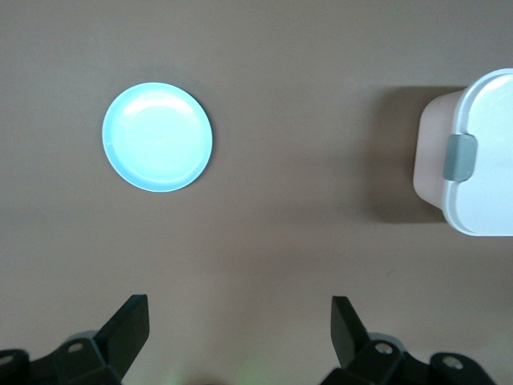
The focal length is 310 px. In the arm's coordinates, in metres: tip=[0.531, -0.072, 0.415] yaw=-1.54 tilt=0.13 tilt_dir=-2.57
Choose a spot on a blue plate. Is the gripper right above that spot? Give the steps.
Blue plate: at (157, 130)
Where the gripper would land: (238, 185)
Error right in the image ≈ -0.138 m
Error up in the image ≈ 0.103 m
Image right, in the arm's axes = (cos(yaw), sin(yaw)) = (cos(-1.54), sin(-1.54)) = (0.031, -1.000)
Image up, in the arm's axes = (-sin(yaw), cos(yaw)) = (1.000, 0.031)
Move = error right · image right + error up · image up = -0.138 · (0.031, -1.000) + 0.103 · (1.000, 0.031) = (0.099, 0.141) m
Goal = tip + move = (0.531, -0.072) + (0.099, 0.141) = (0.630, 0.069) m
Distance to move = √(0.099² + 0.141²) = 0.172 m
Lined up (within 0.02 m)? 0.172 ≥ 0.02, so no
